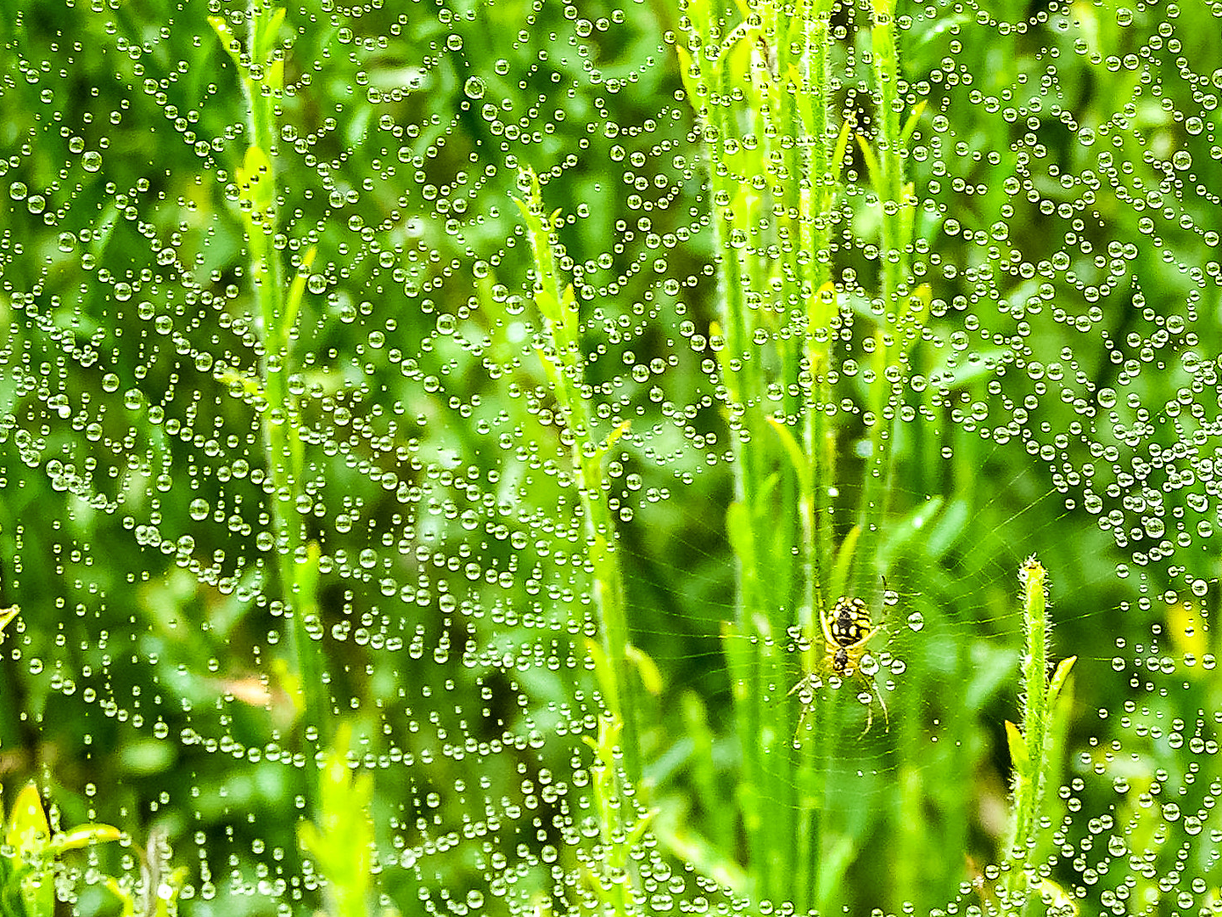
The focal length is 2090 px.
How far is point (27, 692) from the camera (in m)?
0.319
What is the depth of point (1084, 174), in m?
0.300
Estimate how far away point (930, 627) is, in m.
0.306
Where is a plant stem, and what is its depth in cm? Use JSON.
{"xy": [584, 472], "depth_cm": 24.8}
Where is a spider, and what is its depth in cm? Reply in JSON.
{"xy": [844, 658], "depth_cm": 28.7}
